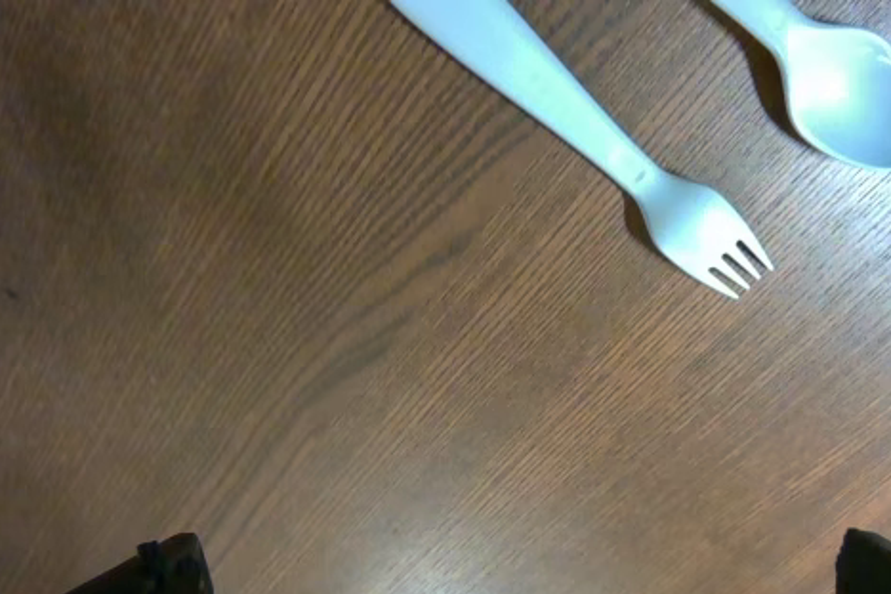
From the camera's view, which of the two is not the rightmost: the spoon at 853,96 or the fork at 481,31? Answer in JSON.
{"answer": "the fork"}
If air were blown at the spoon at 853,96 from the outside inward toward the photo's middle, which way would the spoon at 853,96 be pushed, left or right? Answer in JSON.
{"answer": "left"}
